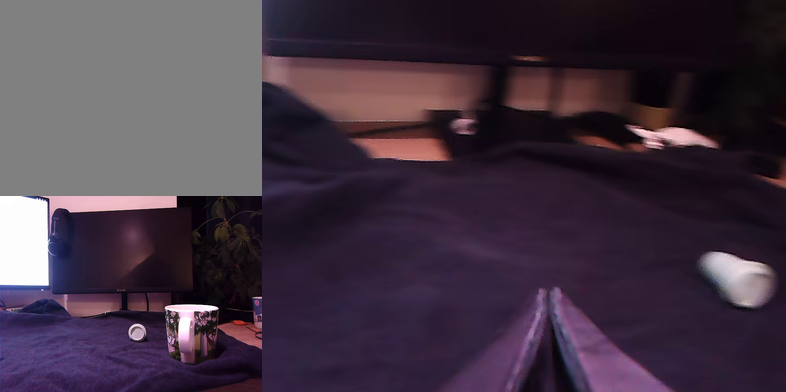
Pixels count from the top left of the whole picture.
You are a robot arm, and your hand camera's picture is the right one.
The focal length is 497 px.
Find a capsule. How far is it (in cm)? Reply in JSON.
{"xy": [736, 279], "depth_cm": 36.2}
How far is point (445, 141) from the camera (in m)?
0.585
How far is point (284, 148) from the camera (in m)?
0.473
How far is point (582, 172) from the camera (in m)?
0.524
